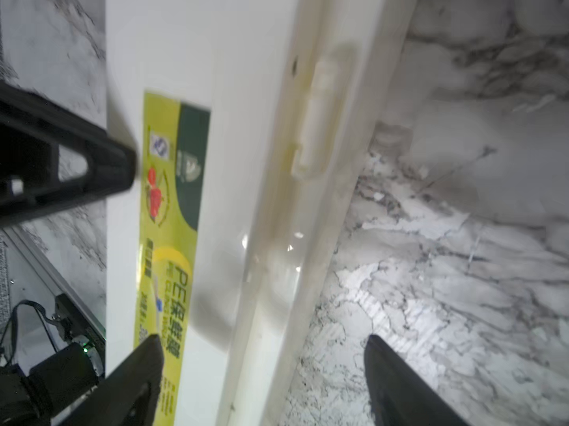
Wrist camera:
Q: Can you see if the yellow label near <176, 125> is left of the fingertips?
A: Yes
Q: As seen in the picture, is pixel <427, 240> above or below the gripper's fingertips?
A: Above
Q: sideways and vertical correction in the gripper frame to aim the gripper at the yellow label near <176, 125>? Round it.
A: Left by 0.03 meters; up by 0.07 meters
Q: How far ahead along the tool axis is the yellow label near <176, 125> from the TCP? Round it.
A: Approximately 0.03 meters
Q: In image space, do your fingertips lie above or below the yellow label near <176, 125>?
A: Below
